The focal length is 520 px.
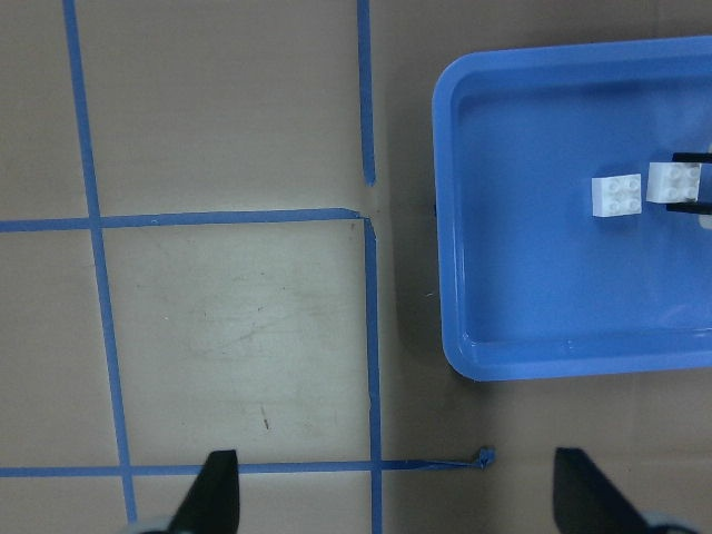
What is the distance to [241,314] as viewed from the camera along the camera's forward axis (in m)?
0.467

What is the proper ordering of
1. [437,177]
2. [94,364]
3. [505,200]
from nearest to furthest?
[437,177]
[505,200]
[94,364]

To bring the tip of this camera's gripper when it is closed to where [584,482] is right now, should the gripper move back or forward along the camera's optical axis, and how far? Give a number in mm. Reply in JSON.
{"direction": "back", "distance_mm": 36}

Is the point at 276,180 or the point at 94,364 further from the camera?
the point at 94,364

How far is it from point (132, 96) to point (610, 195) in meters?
0.404

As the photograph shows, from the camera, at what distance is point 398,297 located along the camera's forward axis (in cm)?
46.1

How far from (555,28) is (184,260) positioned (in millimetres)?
369

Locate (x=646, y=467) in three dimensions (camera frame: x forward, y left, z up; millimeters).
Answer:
(487, -273, -188)

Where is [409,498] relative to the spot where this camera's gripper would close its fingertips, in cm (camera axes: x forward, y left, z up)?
(33.7, -3.7, -16.4)

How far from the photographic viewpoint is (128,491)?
0.502m

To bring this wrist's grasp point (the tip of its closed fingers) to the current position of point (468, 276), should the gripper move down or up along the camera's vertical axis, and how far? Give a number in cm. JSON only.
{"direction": "up", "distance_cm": 5.1}

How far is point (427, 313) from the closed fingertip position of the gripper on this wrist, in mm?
308

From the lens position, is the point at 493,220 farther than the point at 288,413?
No

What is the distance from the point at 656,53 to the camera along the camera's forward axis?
0.389 meters

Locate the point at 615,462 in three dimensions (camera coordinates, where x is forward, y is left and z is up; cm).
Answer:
(48.6, -24.3, -18.2)

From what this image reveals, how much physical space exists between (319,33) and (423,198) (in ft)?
0.524

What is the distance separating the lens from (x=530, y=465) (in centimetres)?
48.9

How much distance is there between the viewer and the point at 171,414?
48.6 cm

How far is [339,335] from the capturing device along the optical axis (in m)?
0.469

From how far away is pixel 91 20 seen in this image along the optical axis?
42.3 cm

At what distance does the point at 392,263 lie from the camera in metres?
0.456

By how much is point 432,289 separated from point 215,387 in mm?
220

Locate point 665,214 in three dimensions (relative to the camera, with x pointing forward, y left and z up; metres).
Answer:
(0.442, -0.264, 0.047)

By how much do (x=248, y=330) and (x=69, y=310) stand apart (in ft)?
0.538

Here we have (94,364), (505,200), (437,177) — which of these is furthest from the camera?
(94,364)

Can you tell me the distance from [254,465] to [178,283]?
0.619 feet

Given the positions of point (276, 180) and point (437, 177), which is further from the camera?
point (276, 180)
